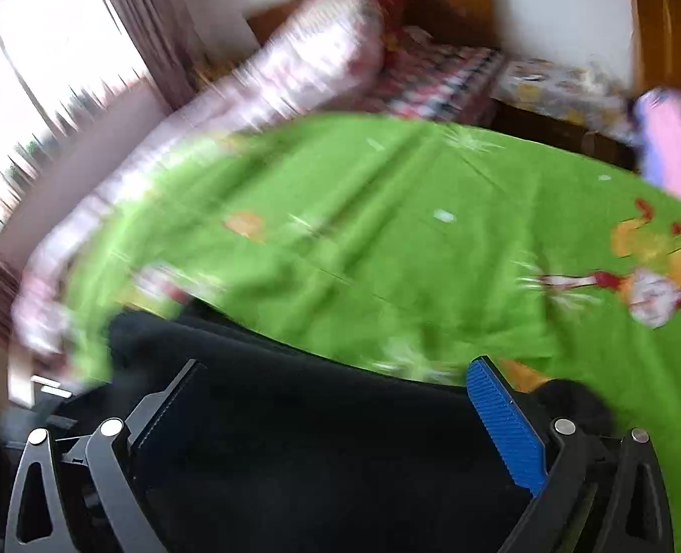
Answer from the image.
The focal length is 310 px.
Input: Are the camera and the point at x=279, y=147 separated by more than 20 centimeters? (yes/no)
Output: yes
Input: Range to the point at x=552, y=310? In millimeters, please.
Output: 170 millimeters or so.
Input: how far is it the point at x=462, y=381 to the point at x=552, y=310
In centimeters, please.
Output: The distance is about 7.9 centimeters.
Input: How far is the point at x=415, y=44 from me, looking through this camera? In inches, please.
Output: I'd estimate 38.5 inches.
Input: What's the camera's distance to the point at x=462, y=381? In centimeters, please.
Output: About 16.4 centimeters.
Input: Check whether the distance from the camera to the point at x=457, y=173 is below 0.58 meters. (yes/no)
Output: yes
